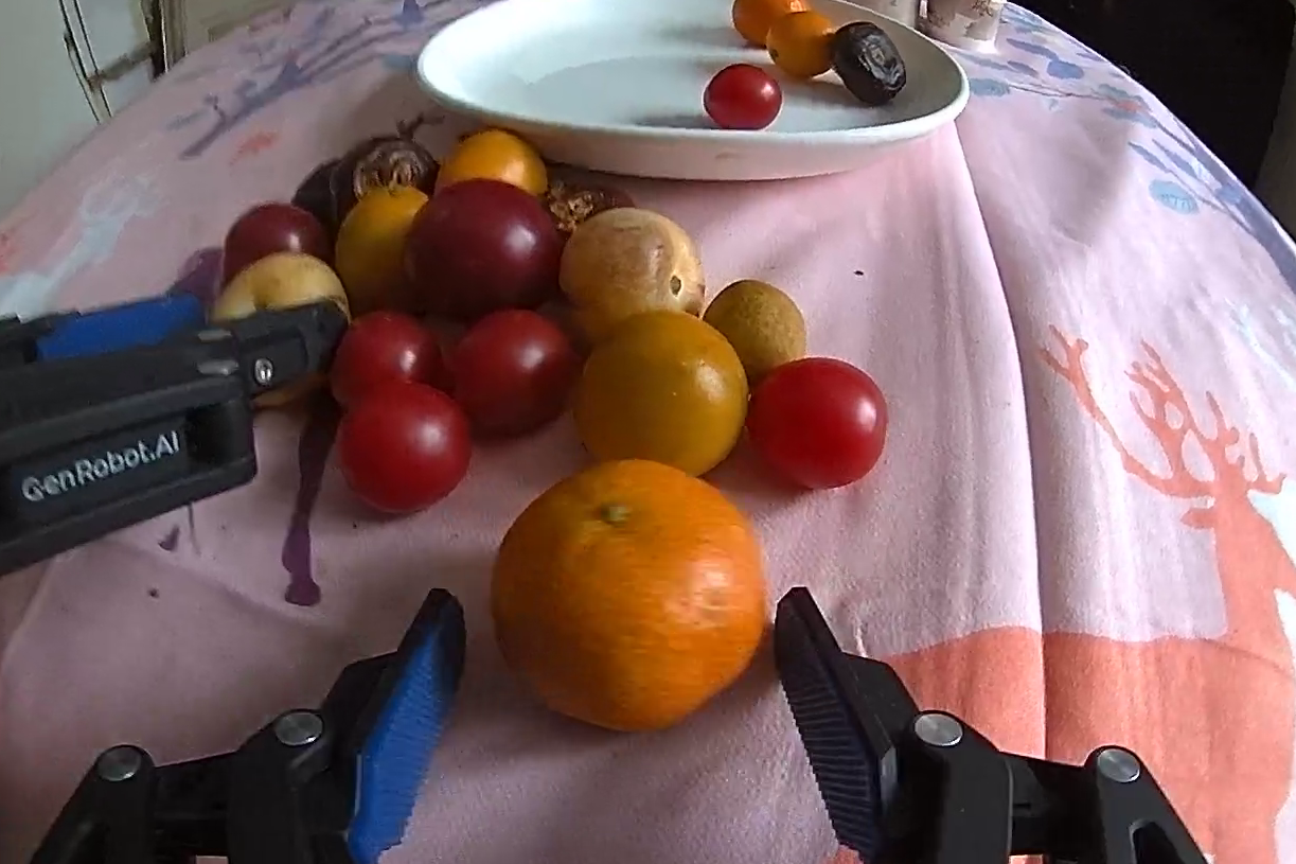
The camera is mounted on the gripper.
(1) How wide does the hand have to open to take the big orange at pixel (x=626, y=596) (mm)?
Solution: 44 mm
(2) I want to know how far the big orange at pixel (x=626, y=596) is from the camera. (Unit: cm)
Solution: 9.2 cm
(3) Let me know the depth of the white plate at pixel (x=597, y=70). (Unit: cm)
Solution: 29.8 cm
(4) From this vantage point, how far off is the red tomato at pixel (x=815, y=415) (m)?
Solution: 0.132 m
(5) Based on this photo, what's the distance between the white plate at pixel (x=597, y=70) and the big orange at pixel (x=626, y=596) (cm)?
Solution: 29.5 cm
